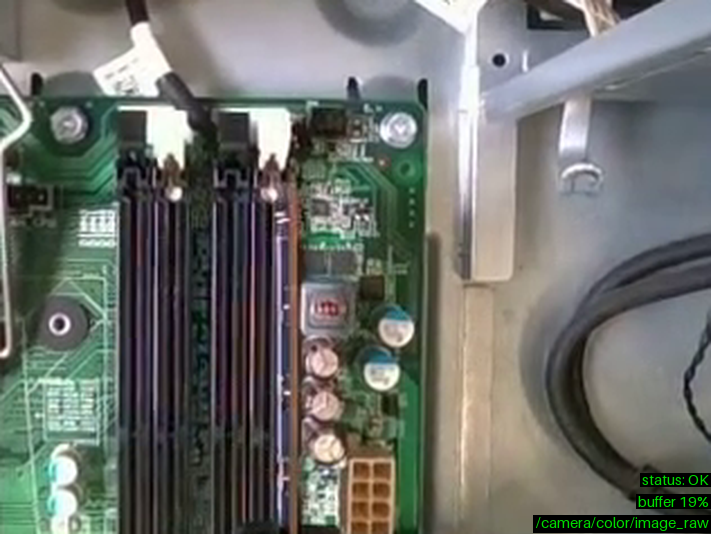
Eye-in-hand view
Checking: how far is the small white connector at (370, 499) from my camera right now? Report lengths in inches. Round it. roughly 7 inches
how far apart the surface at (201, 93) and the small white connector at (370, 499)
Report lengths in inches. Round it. roughly 4 inches
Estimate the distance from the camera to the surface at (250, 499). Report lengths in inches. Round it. roughly 8 inches
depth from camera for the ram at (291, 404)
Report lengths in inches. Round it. roughly 7 inches
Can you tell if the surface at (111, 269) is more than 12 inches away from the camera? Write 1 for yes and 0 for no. 0
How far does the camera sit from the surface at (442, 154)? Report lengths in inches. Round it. roughly 8 inches
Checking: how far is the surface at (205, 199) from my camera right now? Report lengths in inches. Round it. roughly 7 inches
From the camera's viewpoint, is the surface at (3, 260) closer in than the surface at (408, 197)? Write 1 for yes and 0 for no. 1
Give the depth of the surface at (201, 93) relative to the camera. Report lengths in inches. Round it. roughly 8 inches
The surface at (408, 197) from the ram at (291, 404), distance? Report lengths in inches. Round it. roughly 2 inches
